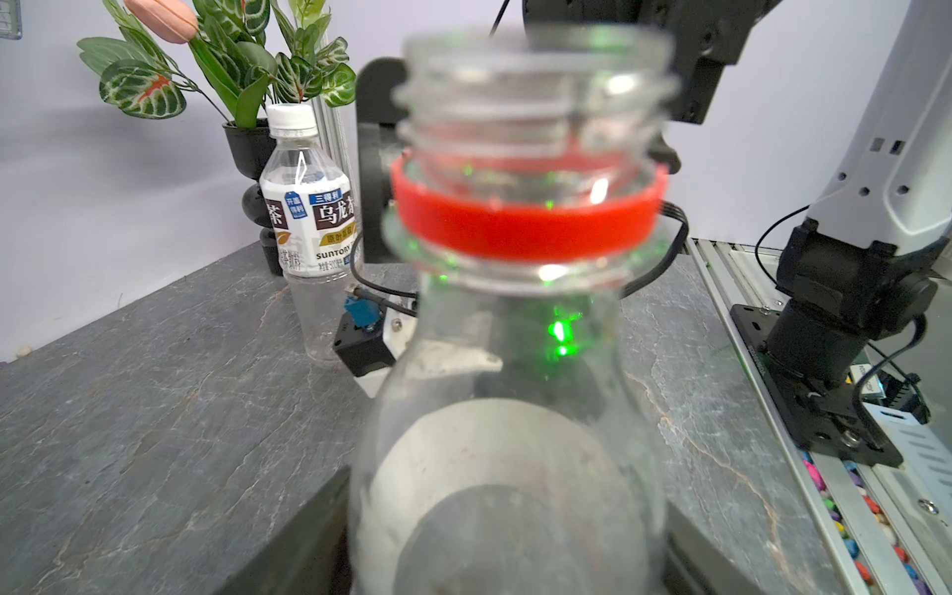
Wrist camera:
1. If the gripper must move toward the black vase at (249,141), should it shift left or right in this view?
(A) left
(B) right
A
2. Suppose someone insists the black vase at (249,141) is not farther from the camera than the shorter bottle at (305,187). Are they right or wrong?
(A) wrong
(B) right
A
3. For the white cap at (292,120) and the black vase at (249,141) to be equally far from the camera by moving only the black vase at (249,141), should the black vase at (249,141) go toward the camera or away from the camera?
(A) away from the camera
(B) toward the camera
B
